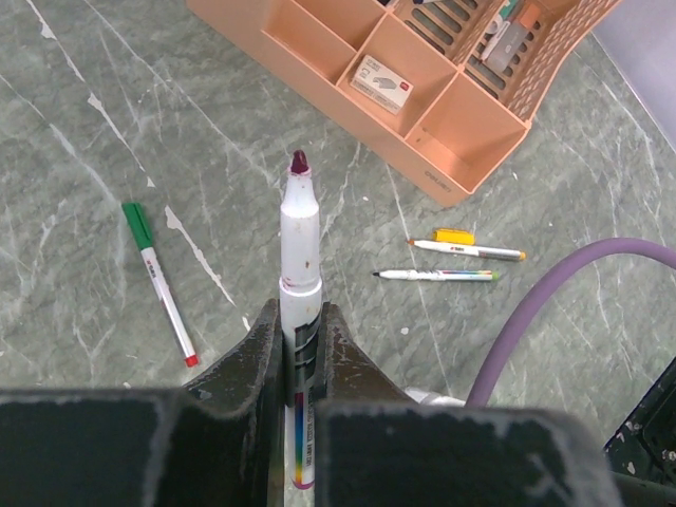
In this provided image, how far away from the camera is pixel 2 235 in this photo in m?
0.34

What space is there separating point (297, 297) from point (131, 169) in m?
0.33

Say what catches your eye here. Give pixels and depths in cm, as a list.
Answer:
- small box (380, 85): 42.9 cm
- orange organiser (304, 48): 43.2 cm

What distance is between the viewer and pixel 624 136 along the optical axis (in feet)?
1.94

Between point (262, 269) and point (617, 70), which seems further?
point (617, 70)

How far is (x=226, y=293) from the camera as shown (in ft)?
1.25

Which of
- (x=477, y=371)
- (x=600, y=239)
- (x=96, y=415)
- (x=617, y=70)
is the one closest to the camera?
(x=96, y=415)

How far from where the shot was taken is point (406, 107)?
0.45 m

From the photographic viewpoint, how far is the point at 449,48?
519 mm

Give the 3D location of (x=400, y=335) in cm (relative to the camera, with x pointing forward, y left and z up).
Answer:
(42.3, -5.8, -7.6)

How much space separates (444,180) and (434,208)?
0.04 meters

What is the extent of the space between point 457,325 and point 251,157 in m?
0.25

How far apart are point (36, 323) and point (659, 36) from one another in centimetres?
79.1

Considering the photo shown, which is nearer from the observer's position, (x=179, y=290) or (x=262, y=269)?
(x=179, y=290)

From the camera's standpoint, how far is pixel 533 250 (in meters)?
0.50

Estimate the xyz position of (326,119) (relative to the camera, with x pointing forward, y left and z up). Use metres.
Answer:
(0.451, 0.011, 0.132)

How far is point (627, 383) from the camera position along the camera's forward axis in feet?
1.63

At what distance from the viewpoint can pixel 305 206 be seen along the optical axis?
91mm
